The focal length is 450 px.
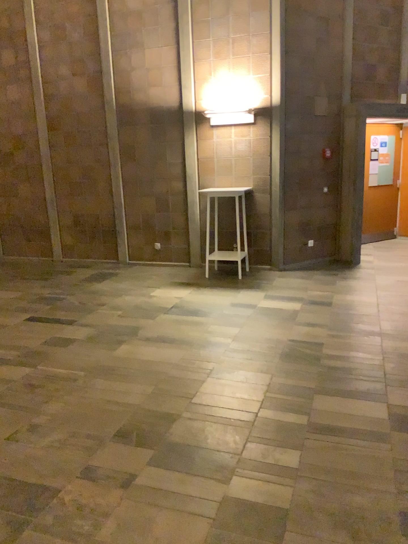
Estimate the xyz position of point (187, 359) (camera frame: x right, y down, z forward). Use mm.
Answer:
(-128, 741, 3592)

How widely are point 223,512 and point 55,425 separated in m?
1.22

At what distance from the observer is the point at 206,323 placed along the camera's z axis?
4.38 m

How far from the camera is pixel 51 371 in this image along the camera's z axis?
3.44m

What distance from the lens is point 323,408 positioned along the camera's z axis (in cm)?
281

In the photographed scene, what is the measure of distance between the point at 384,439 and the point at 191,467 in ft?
3.50

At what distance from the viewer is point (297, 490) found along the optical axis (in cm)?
212

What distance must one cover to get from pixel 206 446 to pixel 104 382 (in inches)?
41.7

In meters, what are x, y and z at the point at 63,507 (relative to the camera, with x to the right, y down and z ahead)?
(-0.64, 1.10, 2.06)

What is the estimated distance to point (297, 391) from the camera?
3037 mm

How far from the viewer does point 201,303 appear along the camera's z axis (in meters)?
4.97

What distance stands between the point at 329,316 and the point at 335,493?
8.16 ft

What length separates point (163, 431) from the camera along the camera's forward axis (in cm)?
262

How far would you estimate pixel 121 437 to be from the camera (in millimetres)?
2566

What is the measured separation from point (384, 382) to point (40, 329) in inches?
122

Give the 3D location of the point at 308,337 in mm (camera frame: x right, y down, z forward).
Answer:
(917, 628, 3941)

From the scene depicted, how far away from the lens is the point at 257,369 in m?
3.37
